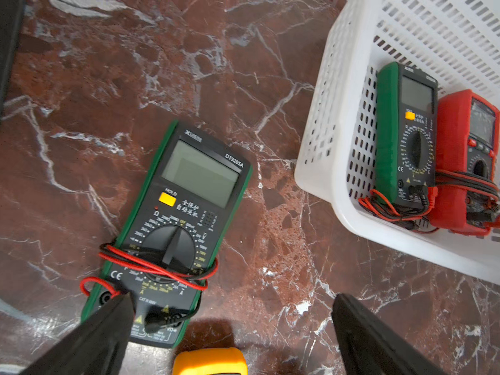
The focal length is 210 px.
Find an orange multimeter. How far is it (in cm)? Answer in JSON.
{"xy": [211, 361], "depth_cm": 19.1}
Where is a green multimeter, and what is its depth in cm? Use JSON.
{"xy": [407, 88], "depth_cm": 26.5}
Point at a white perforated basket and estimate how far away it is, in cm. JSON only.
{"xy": [463, 40], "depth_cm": 24.1}
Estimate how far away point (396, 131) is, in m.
0.257
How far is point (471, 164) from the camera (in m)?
0.267
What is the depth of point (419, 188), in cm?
24.9
